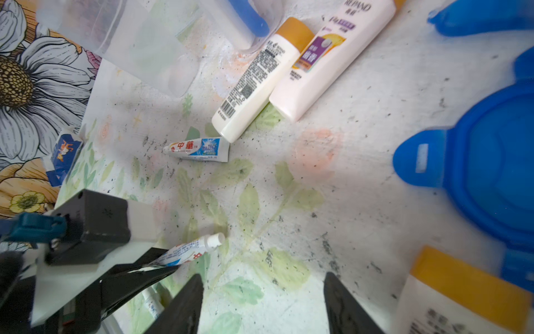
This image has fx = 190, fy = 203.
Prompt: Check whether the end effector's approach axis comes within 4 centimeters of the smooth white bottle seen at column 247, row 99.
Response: No.

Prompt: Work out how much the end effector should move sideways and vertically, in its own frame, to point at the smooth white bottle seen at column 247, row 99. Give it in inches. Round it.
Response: 1 inch to the left / 3 inches up.

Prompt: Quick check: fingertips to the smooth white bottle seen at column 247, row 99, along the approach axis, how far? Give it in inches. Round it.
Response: 5 inches.

